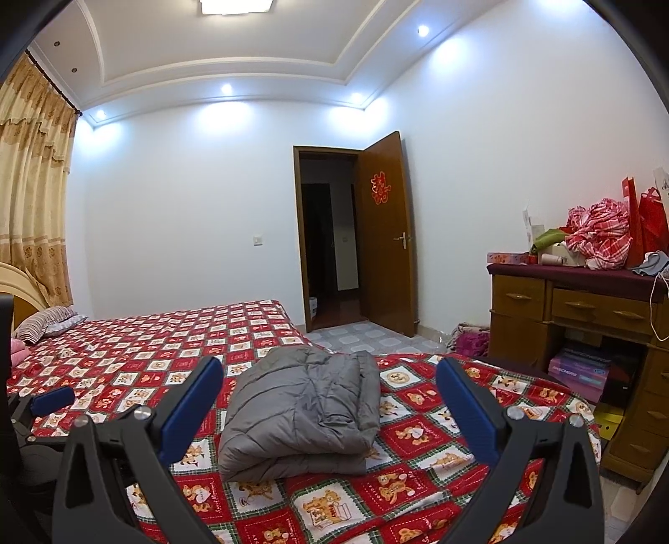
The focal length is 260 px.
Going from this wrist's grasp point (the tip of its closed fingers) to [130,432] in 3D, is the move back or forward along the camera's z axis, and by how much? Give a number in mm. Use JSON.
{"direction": "back", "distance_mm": 75}

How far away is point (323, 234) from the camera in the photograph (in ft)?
12.92

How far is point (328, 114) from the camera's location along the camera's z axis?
2438mm

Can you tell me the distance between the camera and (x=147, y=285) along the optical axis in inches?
79.07

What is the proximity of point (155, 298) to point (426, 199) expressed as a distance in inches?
101.58

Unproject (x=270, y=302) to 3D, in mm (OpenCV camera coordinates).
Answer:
(-332, 101, 1482)

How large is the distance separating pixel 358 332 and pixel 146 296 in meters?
2.16

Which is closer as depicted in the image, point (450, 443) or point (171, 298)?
point (450, 443)

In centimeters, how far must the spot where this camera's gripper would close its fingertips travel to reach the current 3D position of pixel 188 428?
7.8

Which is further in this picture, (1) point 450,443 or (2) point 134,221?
(2) point 134,221

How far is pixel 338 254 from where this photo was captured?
4.07 meters

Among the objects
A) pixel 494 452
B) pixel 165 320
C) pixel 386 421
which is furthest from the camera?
pixel 165 320

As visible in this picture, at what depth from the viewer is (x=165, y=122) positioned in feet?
6.12

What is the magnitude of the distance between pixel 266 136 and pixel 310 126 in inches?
19.43

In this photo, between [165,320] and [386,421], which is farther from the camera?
[165,320]

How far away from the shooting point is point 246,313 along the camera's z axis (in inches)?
49.33

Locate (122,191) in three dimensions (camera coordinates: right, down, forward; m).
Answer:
(-2.033, -0.926, 1.811)

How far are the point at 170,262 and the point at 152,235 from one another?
33.4 centimetres

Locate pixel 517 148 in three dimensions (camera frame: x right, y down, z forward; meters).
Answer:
(1.069, -0.768, 0.984)

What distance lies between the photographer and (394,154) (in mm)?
2036

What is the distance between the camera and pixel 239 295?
2.35 metres

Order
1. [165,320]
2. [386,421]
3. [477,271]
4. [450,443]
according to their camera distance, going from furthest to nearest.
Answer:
[477,271] → [165,320] → [386,421] → [450,443]

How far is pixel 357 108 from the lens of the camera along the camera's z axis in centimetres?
252.5

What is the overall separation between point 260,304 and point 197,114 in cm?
218.1

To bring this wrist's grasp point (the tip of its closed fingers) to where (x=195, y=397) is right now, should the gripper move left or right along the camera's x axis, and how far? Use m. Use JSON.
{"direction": "left", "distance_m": 0.056}

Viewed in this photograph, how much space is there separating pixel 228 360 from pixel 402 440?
567mm

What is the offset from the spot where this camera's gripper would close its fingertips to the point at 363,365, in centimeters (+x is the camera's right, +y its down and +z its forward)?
(6.1, 10.0, 29.2)
